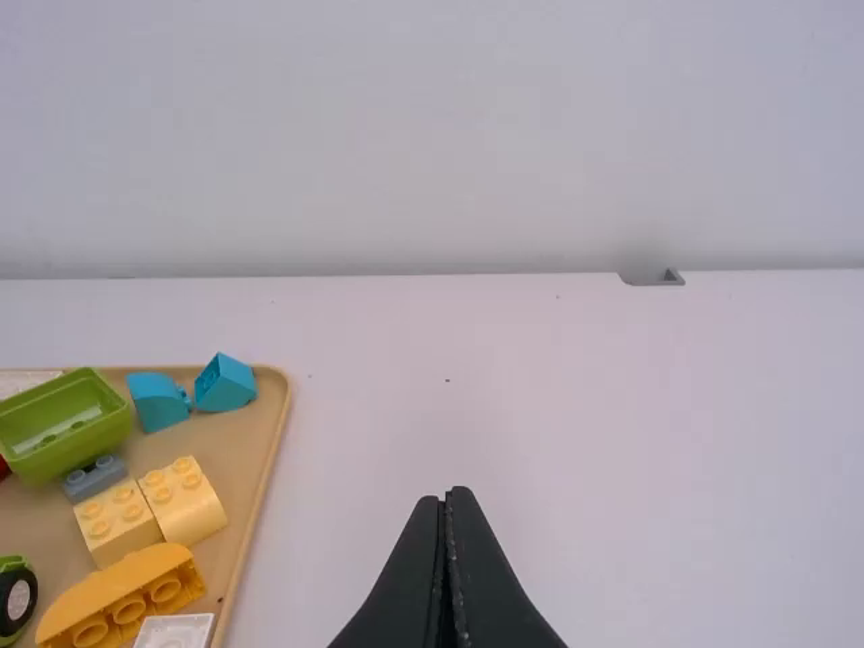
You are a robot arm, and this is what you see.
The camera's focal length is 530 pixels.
**Question:** Would the tan tray at (242, 465) mostly fit inside a crop of the image's left half?
**Answer:** Yes.

**Question:** From the camera's view, which way would the yellow blocks have to be slid to move it away from the gripper, left or right?
**Answer:** Left.

**Question:** Is nudging the yellow blocks to the left in the camera frame the way to close the gap between it and the gripper?
**Answer:** No.

